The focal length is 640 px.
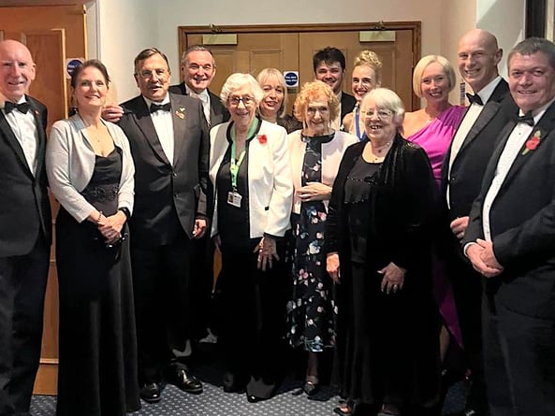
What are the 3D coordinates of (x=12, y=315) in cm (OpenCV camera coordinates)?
(-110, 45, 267)

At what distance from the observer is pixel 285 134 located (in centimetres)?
311

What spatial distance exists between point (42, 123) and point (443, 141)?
1.77 m

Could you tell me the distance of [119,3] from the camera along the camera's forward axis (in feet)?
12.3

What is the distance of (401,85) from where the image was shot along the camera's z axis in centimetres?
476

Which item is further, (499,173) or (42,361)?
(42,361)

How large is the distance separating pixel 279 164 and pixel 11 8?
148 centimetres

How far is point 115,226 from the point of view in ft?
8.77

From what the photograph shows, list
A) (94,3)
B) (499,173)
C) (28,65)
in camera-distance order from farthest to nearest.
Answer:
(94,3) > (28,65) > (499,173)

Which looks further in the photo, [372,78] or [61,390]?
[372,78]

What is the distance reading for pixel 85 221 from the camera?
8.63ft

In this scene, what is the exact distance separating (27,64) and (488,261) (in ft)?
6.46

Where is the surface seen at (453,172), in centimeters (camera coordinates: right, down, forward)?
(73, -15, 266)

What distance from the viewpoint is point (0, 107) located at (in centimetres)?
259

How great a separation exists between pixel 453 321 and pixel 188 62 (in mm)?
1922

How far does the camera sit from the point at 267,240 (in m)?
3.03

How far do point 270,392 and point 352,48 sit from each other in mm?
2713

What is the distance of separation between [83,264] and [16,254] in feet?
0.88

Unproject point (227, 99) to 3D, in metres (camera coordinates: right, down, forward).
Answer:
(-0.24, -0.52, 3.07)

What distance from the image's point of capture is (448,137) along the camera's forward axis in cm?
289

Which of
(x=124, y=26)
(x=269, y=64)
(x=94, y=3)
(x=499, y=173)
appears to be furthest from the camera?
(x=269, y=64)

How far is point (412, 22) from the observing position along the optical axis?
15.3 ft

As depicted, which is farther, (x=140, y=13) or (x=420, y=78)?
(x=140, y=13)
